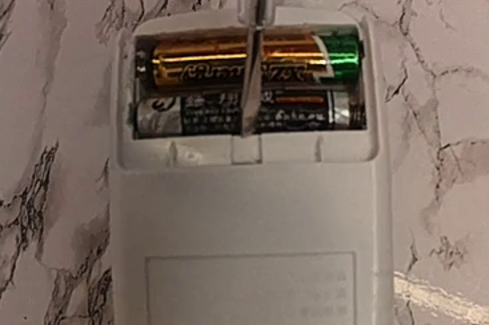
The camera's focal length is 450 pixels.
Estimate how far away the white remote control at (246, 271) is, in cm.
8.3
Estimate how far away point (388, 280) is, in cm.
7.9
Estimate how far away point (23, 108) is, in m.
0.28
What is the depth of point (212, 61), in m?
0.08
